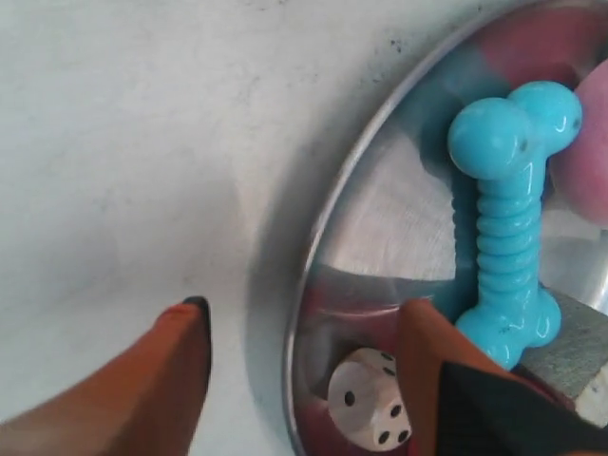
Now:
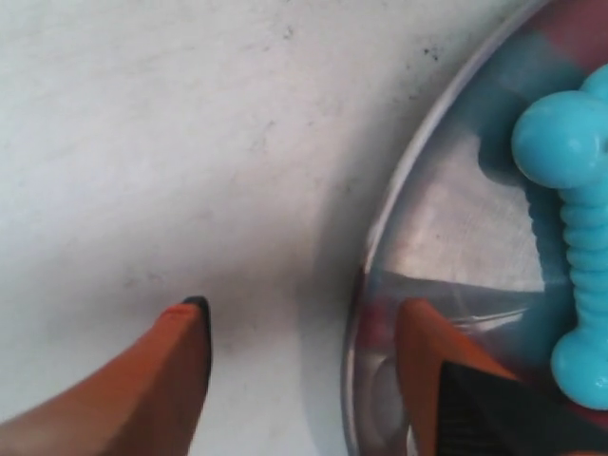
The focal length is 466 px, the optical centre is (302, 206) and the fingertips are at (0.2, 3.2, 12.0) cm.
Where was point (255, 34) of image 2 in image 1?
out of view
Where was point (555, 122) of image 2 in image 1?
[486, 121]
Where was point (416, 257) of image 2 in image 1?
[353, 246]
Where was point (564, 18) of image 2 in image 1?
[502, 38]
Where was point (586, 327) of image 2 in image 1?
[486, 304]
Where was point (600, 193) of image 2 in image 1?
[512, 187]
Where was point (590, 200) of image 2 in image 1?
[503, 193]
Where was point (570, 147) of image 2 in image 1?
[495, 144]
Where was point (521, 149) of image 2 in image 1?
[456, 143]
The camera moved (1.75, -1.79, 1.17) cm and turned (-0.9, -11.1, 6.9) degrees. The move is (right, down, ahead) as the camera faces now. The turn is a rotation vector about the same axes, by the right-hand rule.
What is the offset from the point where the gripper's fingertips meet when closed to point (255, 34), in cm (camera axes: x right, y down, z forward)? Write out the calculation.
Match in image 1: out of view, so can't triangulate
Depth ≈ 12.3 cm
Right of the camera = (x − centre x) × depth / focal length = (255 − 302) × 12.3 / 466 = -1.2 cm
Down from the camera = (y − centre y) × depth / focal length = (34 − 206) × 12.3 / 466 = -4.5 cm
Offset = (right, down, depth) − fingertips = (-1.2, -4.5, 12.3) − (0.2, 3.2, 12.0) = (-1.4, -7.7, 0.3) cm
Would the fingertips close on that exact spot? no
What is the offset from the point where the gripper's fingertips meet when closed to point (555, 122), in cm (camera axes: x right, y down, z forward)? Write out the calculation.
Match in image 1: (486, 121)
Lens distortion: small
Without the rotation = (486, 121) rotated by (0.9, 11.1, -6.9) degrees = (587, 75)
Parallax in y = 75 − 122 = -47 px
Pixels from centre = 75 − 206 = -131 px
Depth = (focal length × move down − pixels from centre × move ahead) / parallax = (466 × (-1.79) − (-131) × 1.17) / (-47) = (-834.14 − (-153.27)) / (-47) = -680.87 / (-47) = 14.5 cm
Right of the camera = (x − centre x) × depth / focal length = (555 − 302) × 14.5 / 466 = 7.9 cm
Down from the camera = (y − centre y) × depth / focal length = (122 − 206) × 14.5 / 466 = -2.6 cm
Offset = (right, down, depth) − fingertips = (7.9, -2.6, 14.5) − (0.2, 3.2, 12.0) = (7.7, -5.8, 2.5) cm
Would the fingertips close on that exact spot? no
